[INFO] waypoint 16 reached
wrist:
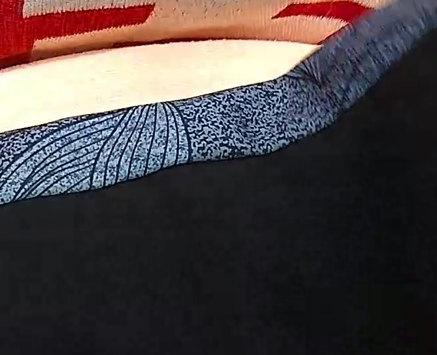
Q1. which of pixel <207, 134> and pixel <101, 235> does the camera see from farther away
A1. pixel <207, 134>

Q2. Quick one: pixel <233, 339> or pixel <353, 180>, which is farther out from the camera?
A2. pixel <353, 180>

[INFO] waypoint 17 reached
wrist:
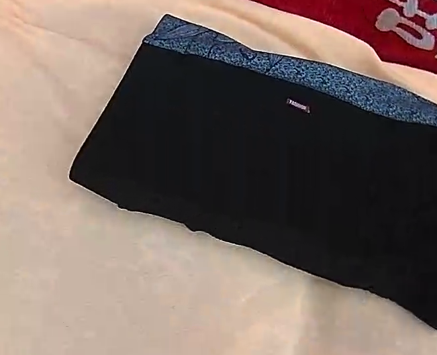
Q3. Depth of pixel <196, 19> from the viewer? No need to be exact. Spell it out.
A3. forty centimetres

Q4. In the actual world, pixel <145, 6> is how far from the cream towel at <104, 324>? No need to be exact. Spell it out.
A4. thirty-one centimetres

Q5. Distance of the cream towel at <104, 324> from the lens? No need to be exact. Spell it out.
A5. twenty-eight centimetres

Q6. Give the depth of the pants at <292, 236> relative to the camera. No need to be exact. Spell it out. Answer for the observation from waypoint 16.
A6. thirteen centimetres

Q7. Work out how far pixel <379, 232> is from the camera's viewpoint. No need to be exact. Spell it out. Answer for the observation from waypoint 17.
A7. thirty-two centimetres

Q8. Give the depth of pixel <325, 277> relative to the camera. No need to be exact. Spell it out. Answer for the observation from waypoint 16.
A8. twelve centimetres

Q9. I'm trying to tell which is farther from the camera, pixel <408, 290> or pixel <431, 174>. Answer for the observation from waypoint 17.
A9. pixel <431, 174>

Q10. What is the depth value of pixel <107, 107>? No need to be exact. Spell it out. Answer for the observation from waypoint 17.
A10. thirty-two centimetres

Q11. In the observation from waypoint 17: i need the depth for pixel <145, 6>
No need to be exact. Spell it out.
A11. forty centimetres

